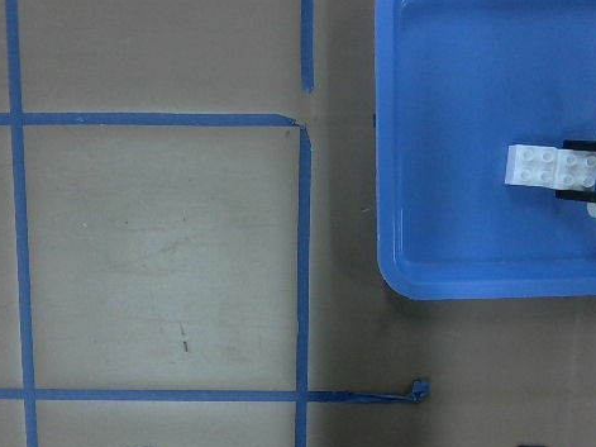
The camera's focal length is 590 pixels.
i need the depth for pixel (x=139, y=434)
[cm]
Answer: 51.6 centimetres
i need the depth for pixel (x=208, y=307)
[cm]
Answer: 50.5 centimetres
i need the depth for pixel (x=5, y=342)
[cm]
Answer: 50.7 centimetres
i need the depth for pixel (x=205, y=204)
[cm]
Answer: 49.6 centimetres
